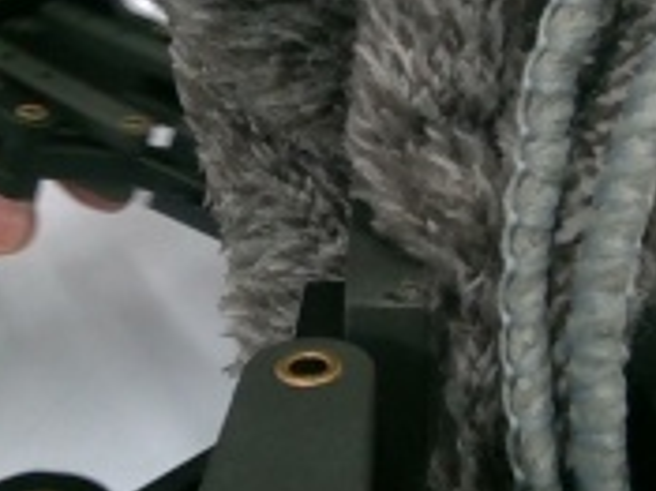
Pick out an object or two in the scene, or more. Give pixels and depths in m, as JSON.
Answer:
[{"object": "cloth", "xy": [421, 24], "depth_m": 0.080}]

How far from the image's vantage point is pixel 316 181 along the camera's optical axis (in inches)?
3.94

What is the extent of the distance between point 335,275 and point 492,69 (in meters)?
0.034

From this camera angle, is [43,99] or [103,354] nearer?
[43,99]

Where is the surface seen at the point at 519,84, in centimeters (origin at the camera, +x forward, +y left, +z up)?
(7.9, -1.9, 1.6)

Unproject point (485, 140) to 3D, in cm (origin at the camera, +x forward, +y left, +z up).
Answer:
(8.0, -1.6, 1.0)

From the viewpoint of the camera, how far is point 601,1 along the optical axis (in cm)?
7.1

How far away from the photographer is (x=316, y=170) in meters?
0.099

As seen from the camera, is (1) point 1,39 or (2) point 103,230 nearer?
(1) point 1,39

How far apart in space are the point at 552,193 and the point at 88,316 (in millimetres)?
279

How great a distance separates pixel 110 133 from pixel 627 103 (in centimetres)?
13.7

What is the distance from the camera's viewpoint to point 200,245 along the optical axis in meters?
0.324

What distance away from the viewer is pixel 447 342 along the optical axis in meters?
0.081

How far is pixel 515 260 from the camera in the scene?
0.239 ft

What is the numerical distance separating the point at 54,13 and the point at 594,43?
0.178 meters

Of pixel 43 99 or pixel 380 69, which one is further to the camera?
pixel 43 99

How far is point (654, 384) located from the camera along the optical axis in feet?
0.242

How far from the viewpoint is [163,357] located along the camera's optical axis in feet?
0.990
